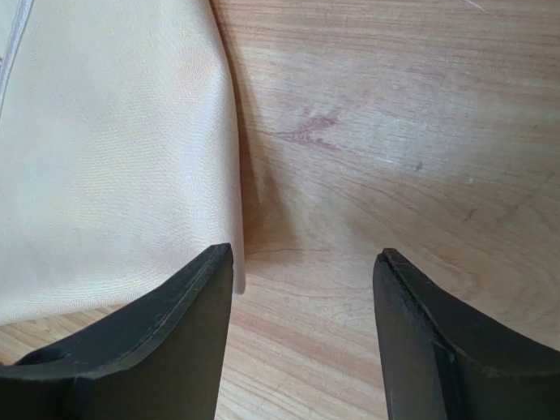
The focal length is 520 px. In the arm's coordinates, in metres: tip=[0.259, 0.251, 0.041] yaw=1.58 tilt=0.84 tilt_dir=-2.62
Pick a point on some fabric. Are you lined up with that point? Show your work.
Fabric: at (14, 23)
Spot straight below the gripper: (340, 240)
Offset right in the image: about -0.156 m
Offset up in the image: about 0.081 m
Image right, in the arm's axes = (cos(yaw), sin(yaw)) = (cos(1.58), sin(1.58)) = (-0.009, 1.000)
Image up, in the arm's axes = (-sin(yaw), cos(yaw)) = (-1.000, -0.009)
Move = offset right * image right + offset up * image up = -0.156 * (-0.009, 1.000) + 0.081 * (-1.000, -0.009) = (-0.080, -0.157) m
Target = tip + move = (0.259, 0.251) + (-0.080, -0.157) = (0.179, 0.094) m
Length of the move = sqrt((-0.080)^2 + (-0.157)^2) = 0.176 m
Lined up (within 0.02 m)? 0.176 >= 0.02, so no
